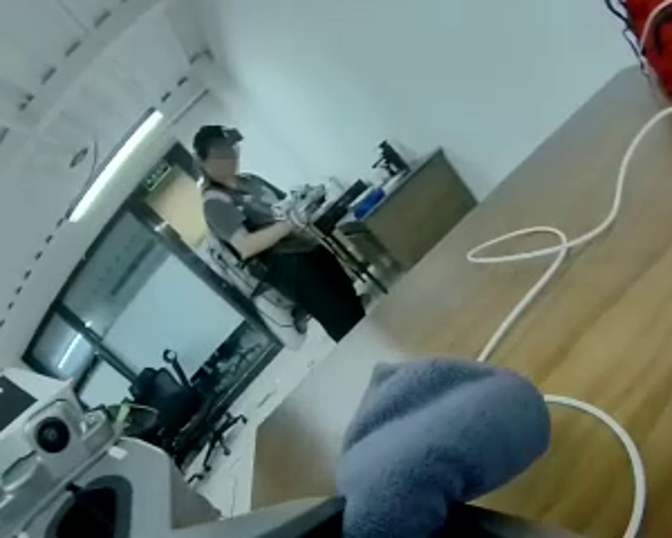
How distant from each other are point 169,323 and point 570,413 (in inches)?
180.20

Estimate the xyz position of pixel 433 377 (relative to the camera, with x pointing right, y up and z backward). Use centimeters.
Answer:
(3.1, -3.5, -10.3)

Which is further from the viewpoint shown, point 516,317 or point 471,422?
point 516,317

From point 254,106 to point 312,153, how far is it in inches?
40.90

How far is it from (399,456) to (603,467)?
4.61 inches

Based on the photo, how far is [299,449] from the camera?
35.4 cm

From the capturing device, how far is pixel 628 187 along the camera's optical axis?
0.257m

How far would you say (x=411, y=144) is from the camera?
1672 millimetres

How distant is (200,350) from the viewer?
414.1cm

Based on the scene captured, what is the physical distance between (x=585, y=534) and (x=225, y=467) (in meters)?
3.380

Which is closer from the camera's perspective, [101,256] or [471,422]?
[471,422]

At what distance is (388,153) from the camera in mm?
1857

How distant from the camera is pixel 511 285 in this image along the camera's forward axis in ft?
0.941

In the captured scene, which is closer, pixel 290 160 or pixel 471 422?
pixel 471 422

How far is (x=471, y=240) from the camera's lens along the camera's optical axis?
1.438 feet

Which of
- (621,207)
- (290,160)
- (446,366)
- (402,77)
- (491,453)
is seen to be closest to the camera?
(491,453)

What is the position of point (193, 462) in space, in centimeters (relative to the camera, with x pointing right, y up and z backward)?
(-168.5, -209.9, -335.2)

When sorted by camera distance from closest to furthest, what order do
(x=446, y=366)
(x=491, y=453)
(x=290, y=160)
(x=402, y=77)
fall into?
(x=491, y=453), (x=446, y=366), (x=402, y=77), (x=290, y=160)

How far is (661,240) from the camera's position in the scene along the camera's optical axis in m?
0.180

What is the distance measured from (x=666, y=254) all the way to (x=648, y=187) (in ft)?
0.352

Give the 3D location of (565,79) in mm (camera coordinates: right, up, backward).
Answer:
(574, 531, -744)

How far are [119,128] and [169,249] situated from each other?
148.2 centimetres

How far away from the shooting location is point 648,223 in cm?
20.4
